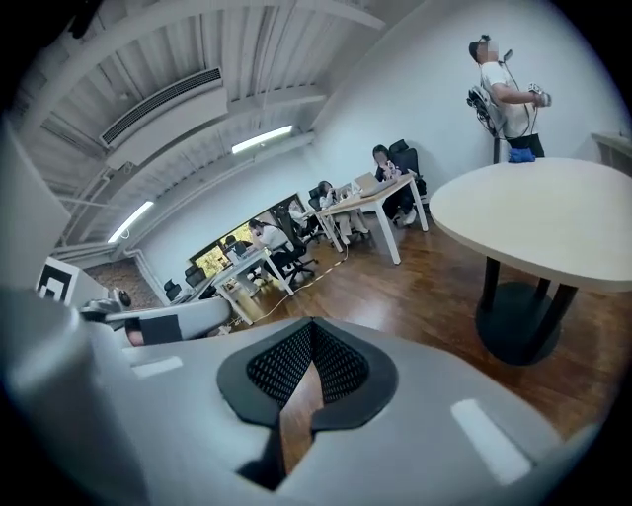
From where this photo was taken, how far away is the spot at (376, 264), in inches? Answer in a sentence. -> In camera coordinates, the spot at (376, 264) has a depth of 59.5 inches.
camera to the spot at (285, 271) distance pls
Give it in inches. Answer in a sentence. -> The estimated depth of the spot at (285, 271) from the camera is 89.6 inches.
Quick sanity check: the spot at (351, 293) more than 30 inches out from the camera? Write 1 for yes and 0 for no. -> 1
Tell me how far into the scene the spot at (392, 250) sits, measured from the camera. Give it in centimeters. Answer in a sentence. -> The z-distance from the camera to the spot at (392, 250) is 126.5 centimeters.
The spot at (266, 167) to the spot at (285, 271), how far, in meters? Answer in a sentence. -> Taking depth into account, the spot at (266, 167) and the spot at (285, 271) are 2.570 meters apart.
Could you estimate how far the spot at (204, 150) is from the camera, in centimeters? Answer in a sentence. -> The distance between the lens and the spot at (204, 150) is 202.8 centimeters.
